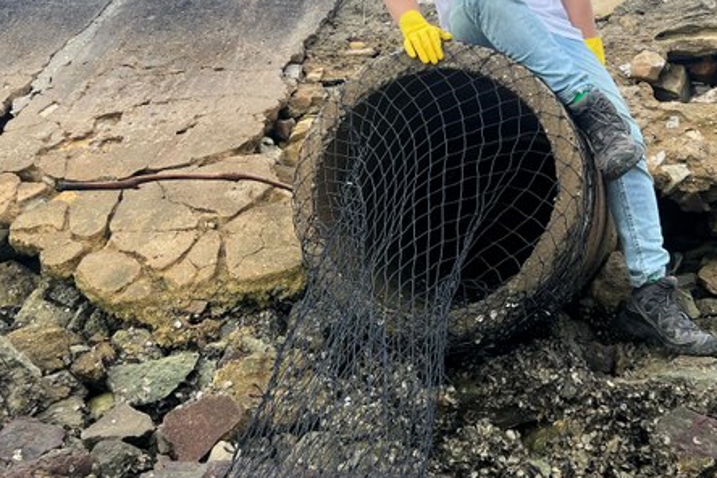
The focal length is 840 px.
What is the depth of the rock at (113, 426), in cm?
231.8
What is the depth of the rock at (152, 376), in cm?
259.6
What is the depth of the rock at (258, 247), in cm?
292.8
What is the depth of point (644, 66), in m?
3.695
